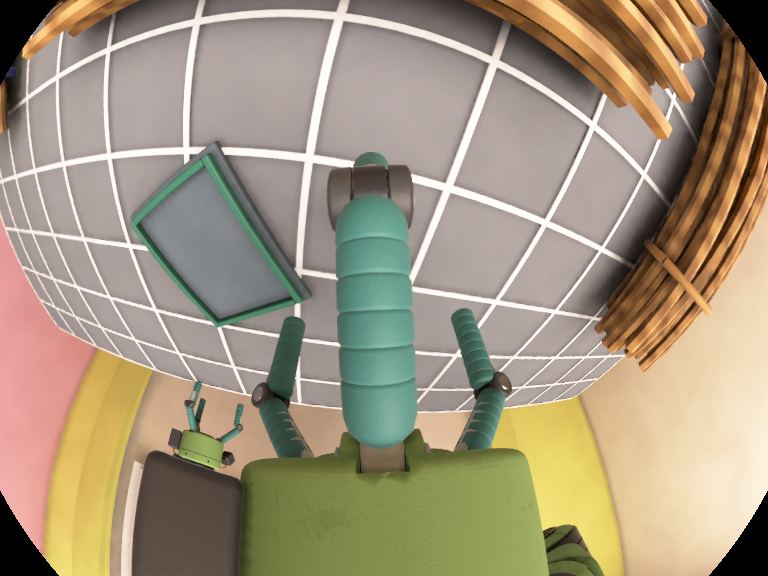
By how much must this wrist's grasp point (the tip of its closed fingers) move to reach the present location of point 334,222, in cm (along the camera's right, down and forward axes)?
(-0.5, -0.9, -8.5)

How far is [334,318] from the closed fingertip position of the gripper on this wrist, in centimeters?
14.8

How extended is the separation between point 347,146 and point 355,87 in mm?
41

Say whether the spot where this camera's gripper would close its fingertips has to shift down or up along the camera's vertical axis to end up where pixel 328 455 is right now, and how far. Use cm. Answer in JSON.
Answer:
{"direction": "down", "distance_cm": 4.7}

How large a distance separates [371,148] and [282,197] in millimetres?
74

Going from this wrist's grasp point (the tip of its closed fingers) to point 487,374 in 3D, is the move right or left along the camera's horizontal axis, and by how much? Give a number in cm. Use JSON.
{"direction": "right", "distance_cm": 5.4}

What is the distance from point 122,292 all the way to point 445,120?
1.359ft

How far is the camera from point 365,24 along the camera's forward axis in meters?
0.10

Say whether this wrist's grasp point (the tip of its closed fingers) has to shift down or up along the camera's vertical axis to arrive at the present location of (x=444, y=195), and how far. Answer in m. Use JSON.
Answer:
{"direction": "up", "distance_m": 0.064}

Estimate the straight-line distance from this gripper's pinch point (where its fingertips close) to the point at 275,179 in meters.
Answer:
0.11

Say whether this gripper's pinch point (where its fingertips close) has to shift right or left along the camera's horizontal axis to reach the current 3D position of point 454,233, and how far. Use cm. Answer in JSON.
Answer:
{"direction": "right", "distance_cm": 6.2}

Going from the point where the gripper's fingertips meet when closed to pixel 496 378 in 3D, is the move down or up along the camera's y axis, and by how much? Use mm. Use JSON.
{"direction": "down", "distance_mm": 47}

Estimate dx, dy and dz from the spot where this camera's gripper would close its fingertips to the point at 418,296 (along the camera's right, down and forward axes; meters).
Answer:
(0.037, 0.012, 0.120)

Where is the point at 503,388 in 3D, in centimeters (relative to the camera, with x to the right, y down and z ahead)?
(5.7, 4.8, 11.0)

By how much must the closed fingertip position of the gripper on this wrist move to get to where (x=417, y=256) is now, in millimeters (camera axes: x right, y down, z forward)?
(32, -23, 84)

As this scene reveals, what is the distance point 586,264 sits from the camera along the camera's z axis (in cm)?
23.4

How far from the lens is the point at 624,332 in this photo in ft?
0.68

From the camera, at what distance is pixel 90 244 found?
17.0cm

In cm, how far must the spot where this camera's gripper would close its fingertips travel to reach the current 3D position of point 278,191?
10.8

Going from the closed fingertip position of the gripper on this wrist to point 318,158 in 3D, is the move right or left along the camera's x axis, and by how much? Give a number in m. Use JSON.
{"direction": "left", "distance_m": 0.040}
